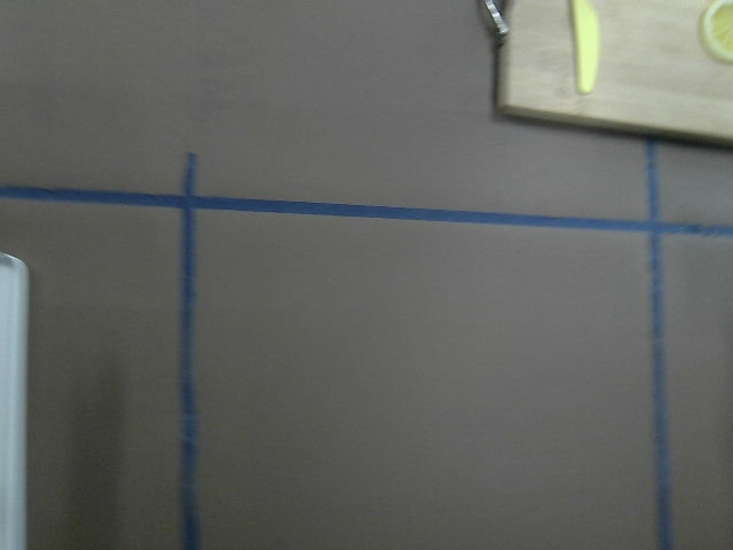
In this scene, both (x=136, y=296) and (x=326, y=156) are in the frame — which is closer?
(x=136, y=296)

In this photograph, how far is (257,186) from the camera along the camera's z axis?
427 mm

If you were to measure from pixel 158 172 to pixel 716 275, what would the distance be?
43.4cm

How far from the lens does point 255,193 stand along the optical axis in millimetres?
427

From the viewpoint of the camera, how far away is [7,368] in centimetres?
36.9

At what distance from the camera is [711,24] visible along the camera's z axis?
15.87 inches

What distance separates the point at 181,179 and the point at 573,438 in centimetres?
36.5

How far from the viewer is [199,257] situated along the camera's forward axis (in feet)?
1.366

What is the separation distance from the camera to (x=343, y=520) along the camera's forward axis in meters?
0.413

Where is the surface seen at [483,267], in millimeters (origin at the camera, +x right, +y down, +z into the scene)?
(91, -8, 415)

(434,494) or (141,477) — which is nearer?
(141,477)

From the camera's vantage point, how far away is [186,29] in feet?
1.400

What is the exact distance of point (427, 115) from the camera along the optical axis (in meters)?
0.418

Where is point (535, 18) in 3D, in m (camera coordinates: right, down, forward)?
(0.130, -0.201, 0.412)

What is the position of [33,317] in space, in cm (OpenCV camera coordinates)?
(-24.4, 2.9, 38.9)

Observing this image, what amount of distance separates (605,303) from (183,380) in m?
0.327

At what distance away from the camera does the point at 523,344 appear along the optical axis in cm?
41.4

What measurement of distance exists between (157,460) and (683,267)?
16.56 inches

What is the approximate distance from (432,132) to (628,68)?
0.155 metres

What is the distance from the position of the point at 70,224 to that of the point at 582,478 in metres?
0.433
